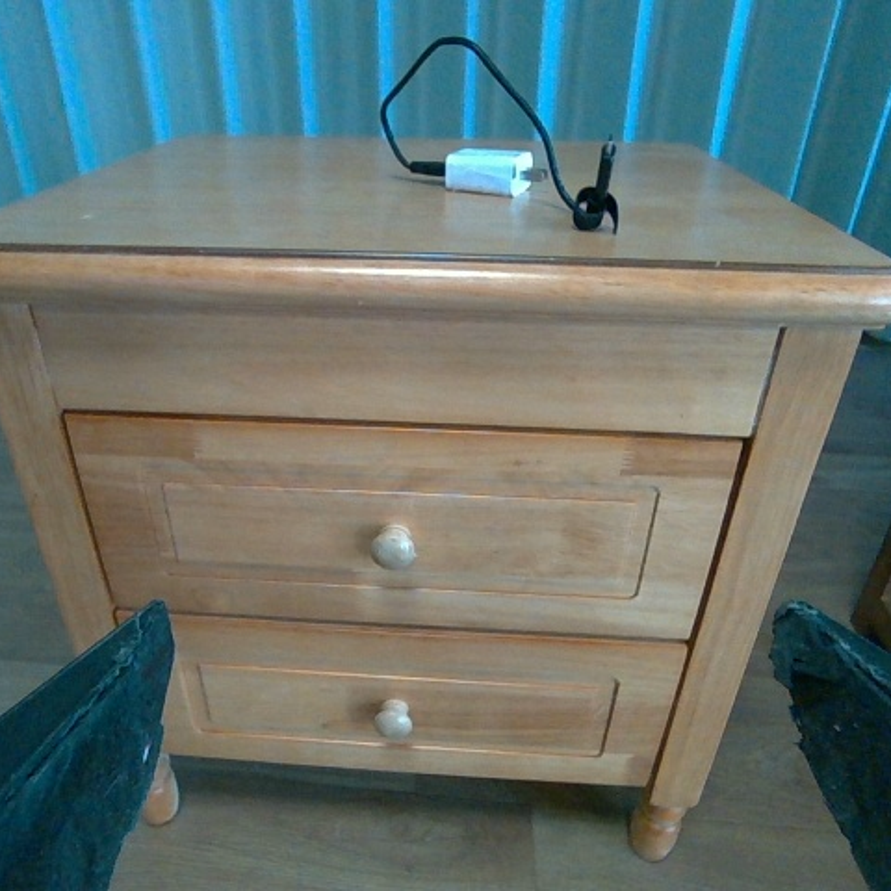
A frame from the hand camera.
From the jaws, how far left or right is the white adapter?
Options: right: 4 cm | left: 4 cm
right: 4 cm
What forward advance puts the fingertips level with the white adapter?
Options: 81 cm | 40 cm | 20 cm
40 cm
